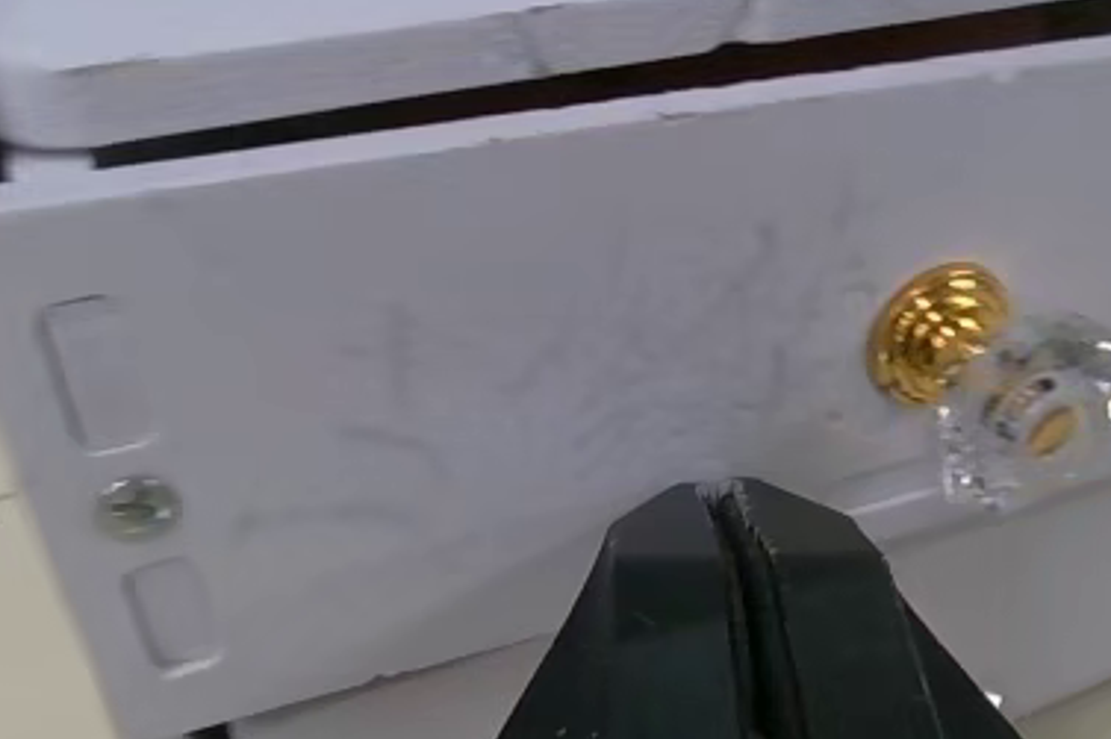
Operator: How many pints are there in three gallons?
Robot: There are 24 pints in three gallons.
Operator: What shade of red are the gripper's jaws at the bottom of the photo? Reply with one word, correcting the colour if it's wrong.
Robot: Black
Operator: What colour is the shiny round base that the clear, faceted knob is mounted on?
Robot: The shiny round base is gold.
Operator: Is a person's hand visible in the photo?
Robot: No, there isn't one.
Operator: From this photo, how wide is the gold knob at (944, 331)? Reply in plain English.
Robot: 1.3 centimetres
